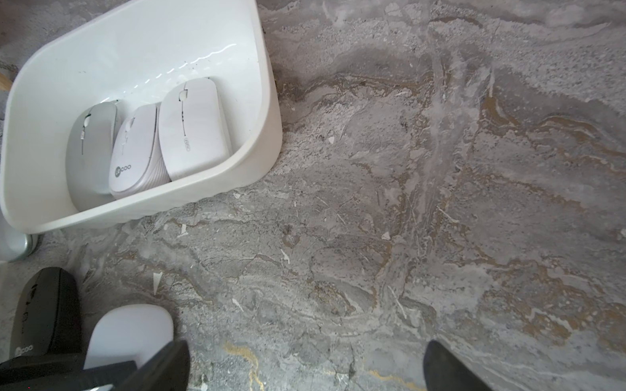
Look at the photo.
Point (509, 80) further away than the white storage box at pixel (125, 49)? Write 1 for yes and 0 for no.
0
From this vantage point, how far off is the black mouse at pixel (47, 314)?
22.9 centimetres.
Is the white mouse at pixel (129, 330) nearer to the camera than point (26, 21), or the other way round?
The white mouse at pixel (129, 330).
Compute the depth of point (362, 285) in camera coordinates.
20.2 centimetres.
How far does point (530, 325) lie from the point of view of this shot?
17.5 centimetres.
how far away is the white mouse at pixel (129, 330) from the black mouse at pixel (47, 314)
8.8 centimetres.
